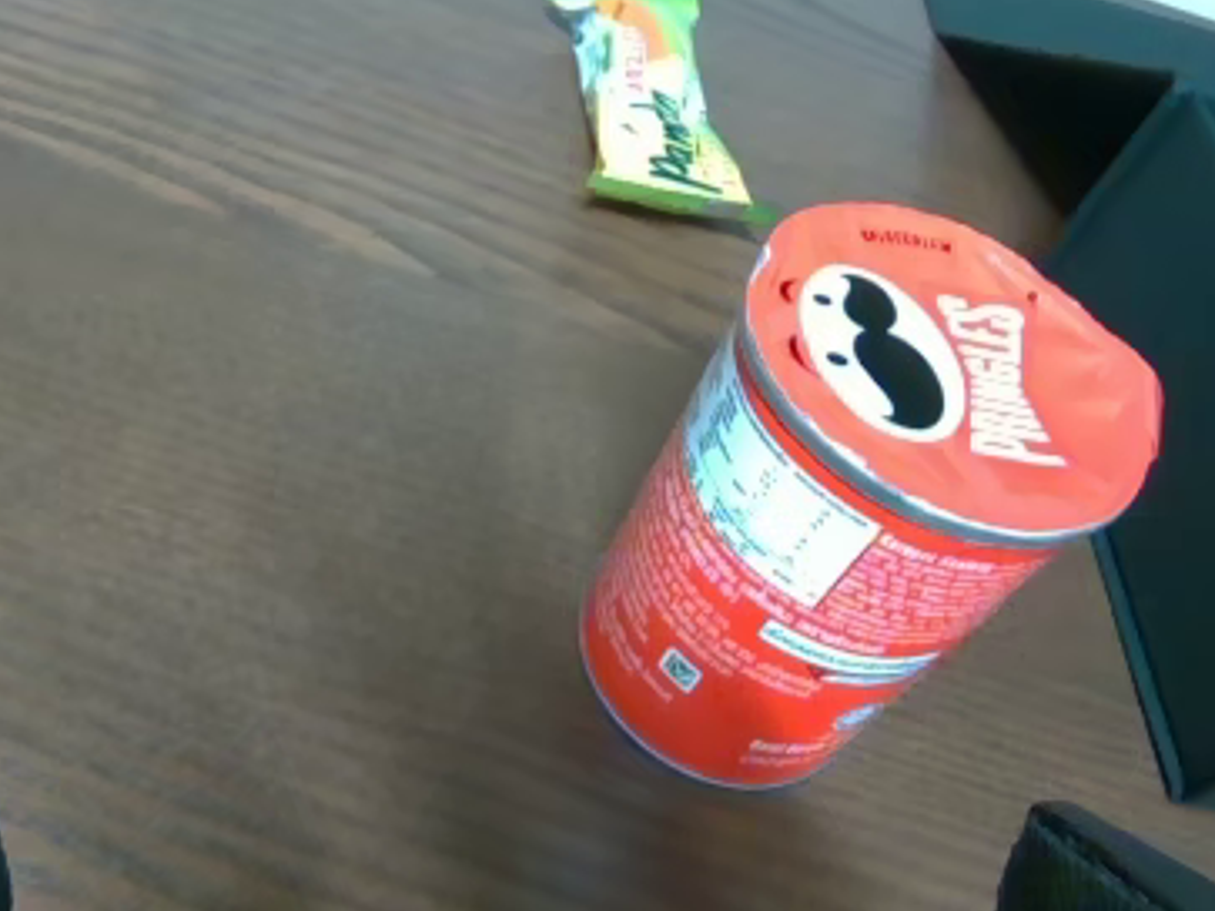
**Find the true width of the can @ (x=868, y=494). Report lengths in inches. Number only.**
2.3

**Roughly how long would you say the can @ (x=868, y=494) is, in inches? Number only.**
4.6

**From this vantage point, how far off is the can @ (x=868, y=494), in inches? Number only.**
6.3

